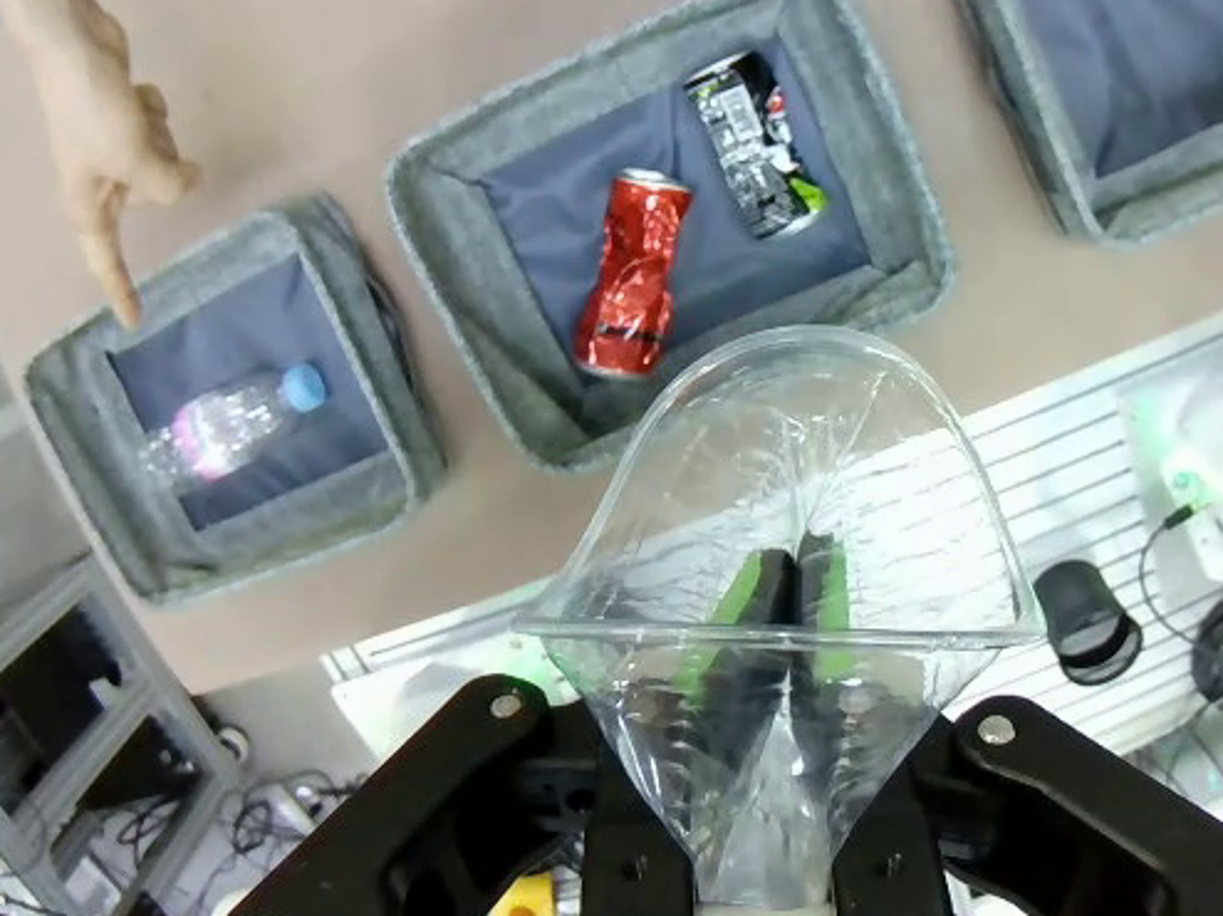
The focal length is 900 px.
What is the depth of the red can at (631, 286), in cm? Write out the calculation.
Real size ~ 12.5 cm
Opposite edges: (610, 375), (659, 175)
Size in the image = sqrt((659 - 610)**2 + (375 - 175)**2) = 206 px
Distance = focal length * real size / size in the image = 900 * 12.5 / 206 = 54.6 cm
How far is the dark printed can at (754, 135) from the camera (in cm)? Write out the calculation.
Real size ~ 10.8 cm
Opposite edges: (722, 63), (797, 230)
Size in the image = sqrt((797 - 722)**2 + (230 - 63)**2) = 183 px
Distance = focal length * real size / size in the image = 900 * 10.8 / 183 = 53.1 cm
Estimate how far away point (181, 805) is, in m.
1.497
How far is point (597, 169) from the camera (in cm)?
56.0
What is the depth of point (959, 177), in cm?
56.8
